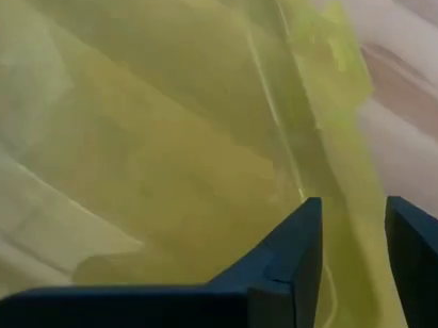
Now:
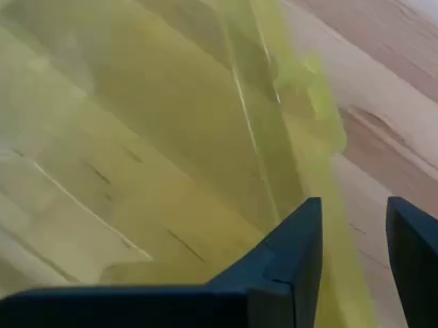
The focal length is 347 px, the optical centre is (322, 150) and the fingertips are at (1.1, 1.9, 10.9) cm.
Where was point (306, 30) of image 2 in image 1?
out of view
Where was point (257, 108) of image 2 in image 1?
[269, 51]
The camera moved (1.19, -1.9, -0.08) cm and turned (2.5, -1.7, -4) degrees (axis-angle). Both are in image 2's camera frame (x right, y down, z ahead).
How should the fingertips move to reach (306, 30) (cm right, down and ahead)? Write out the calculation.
Same point in image 1: out of view, so can't triangulate
Estimated depth ≈ 15.3 cm
Right of the camera = (x - centre x) × depth / focal length = (306 - 322) × 15.3 / 347 = -0.7 cm
Down from the camera = (y - centre y) × depth / focal length = (30 - 150) × 15.3 / 347 = -5.3 cm
From the fingertips = (right, down, depth) - fingertips = (-0.7, -5.3, 15.3) - (1.1, 1.9, 10.9) = (-1.8, -7.2, 4.4) cm
Between the fingers? no
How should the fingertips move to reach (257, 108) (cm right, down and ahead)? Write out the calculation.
Same point in image 1: (269, 51)
Lens distortion: small
Without the rotation = (269, 51) rotated by (-2.5, 1.7, 4) degrees = (286, 64)
Disparity in y = 64 - 108 = -44 px
Pixels from centre = 64 - 150 = -86 px
Depth = (focal length × move down - pixels from centre × move ahead) / disparity = (347 × (-1.9) - (-86) × (-0.08)) / (-44) = (-659.3 - 6.88) / (-44) = -666.18 / (-44) = 15.1 cm
Right of the camera = (x - centre x) × depth / focal length = (257 - 322) × 15.1 / 347 = -2.8 cm
Down from the camera = (y - centre y) × depth / focal length = (108 - 150) × 15.1 / 347 = -1.8 cm
From the fingertips = (right, down, depth) - fingertips = (-2.8, -1.8, 15.1) - (1.1, 1.9, 10.9) = (-3.9, -3.7, 4.2) cm
Between the fingers? no
